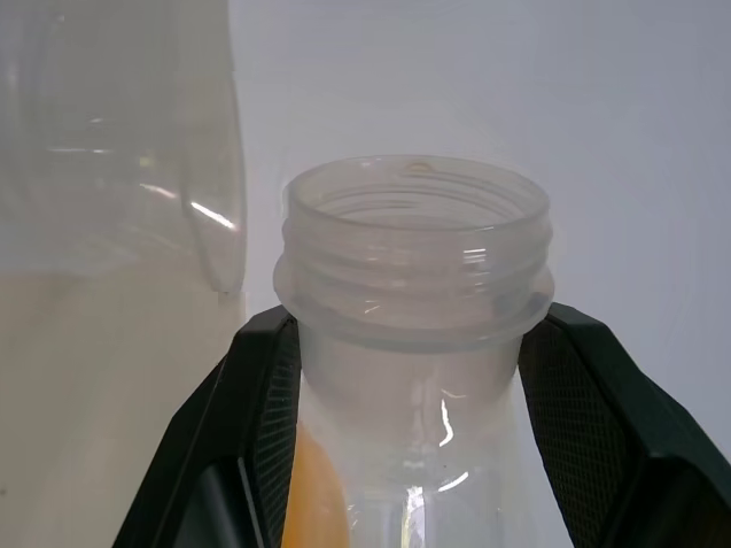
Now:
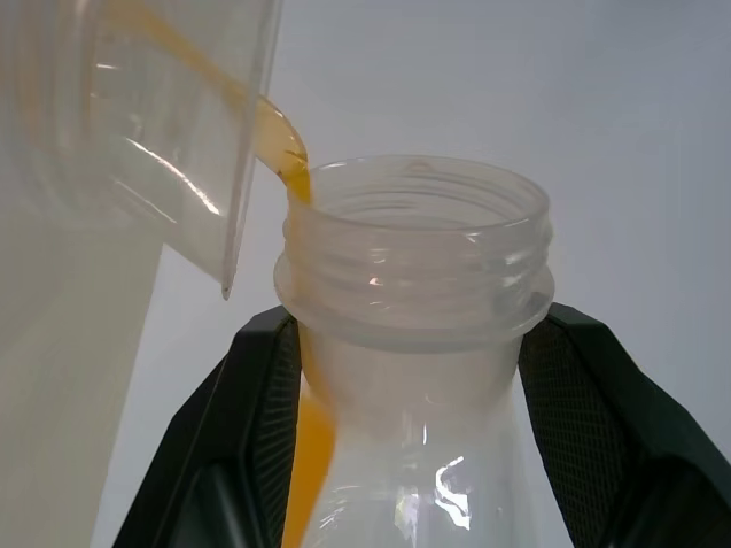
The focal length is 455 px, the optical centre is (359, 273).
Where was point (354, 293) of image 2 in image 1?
moved
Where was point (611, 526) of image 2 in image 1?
on the gripper
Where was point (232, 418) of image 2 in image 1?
on the gripper
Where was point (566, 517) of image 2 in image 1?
on the gripper
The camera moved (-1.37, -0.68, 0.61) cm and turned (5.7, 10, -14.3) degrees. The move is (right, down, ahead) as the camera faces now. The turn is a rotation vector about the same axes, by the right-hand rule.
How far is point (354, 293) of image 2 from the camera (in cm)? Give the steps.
Match in image 1: it moved, so can't triangulate
Estimated depth ≈ 7.8 cm
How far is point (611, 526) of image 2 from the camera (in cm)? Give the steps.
Match in image 1: it moves with the camera, so can't triangulate
Estimated depth ≈ 6.2 cm
